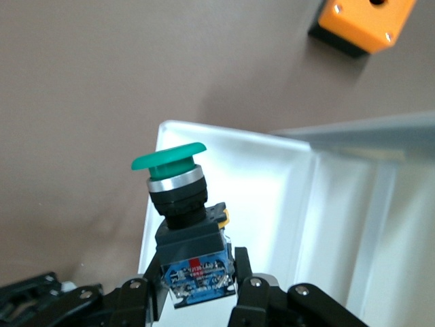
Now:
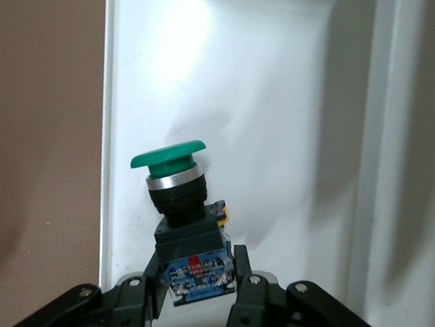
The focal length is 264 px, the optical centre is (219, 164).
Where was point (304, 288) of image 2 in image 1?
on the gripper
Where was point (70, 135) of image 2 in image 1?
[106, 203]
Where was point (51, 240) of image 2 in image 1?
[83, 276]
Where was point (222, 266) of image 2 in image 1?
moved
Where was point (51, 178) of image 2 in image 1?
[88, 232]
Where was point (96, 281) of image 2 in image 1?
hidden
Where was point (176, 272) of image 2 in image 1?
moved
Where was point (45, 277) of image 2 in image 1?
hidden
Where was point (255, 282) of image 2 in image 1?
on the gripper
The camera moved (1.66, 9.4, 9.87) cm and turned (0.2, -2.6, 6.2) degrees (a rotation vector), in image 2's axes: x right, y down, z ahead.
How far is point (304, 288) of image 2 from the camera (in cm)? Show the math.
Same point in image 1: it moves with the camera, so can't triangulate
Estimated depth ≈ 10.8 cm
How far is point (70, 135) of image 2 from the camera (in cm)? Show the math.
Same point in image 1: (106, 203)
Lens distortion: small
Corrected for the turn = (106, 203) rotated by (-0.2, 2.6, -6.2) degrees = (125, 214)
Shift in y = 214 - 135 = 79 px
Pixels from centre = 214 - 164 = 50 px
Depth = (focal length * move down - pixels from centre * move ahead) / shift = (264 * 9.4 - 50 * 9.87) / 79 = (2481.6 - 493.5) / 79 = 1988.1 / 79 = 25.2 cm
